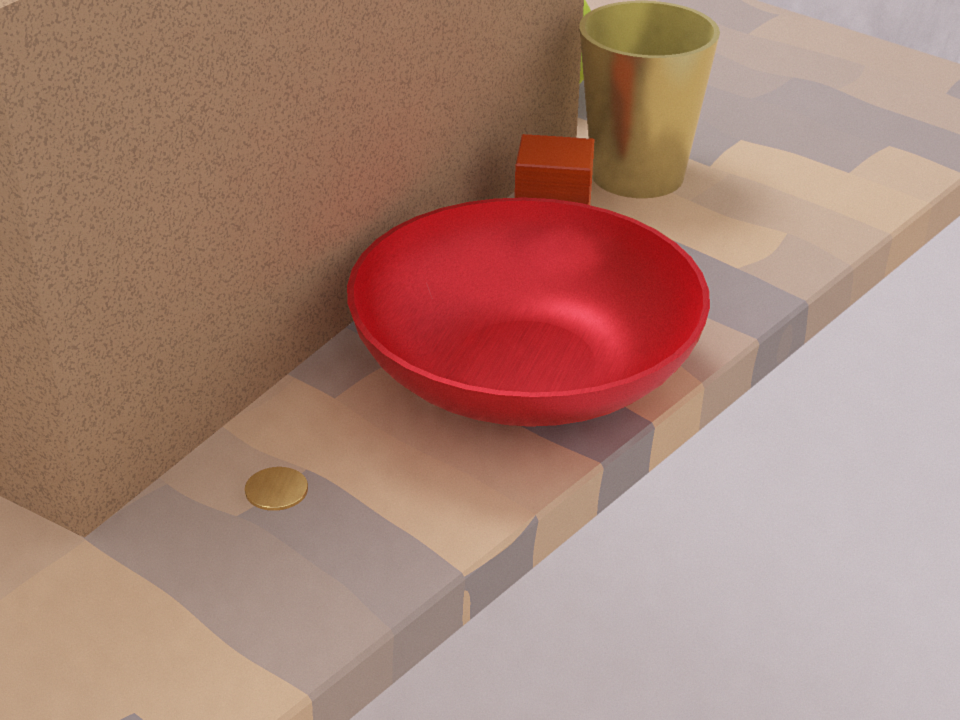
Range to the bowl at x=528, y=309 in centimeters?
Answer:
~73.9 cm
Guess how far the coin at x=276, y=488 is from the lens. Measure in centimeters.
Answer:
~63.4 cm
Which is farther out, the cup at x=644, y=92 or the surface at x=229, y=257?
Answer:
The cup at x=644, y=92
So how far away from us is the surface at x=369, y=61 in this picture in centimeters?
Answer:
~67.7 cm
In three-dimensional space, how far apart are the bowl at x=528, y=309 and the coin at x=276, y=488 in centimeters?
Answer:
~16.8 cm
